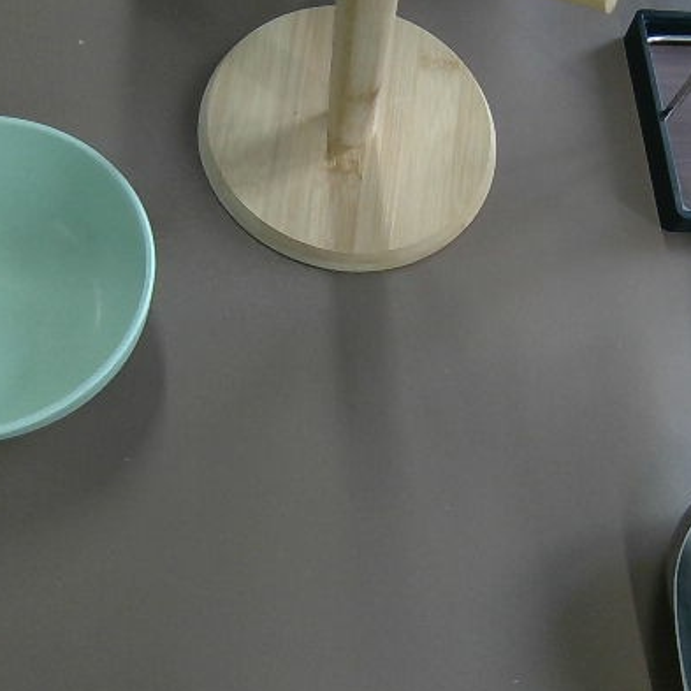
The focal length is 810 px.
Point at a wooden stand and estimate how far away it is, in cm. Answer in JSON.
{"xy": [350, 145], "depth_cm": 39.8}
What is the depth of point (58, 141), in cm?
32.9
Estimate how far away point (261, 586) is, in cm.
33.9
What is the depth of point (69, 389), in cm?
32.0
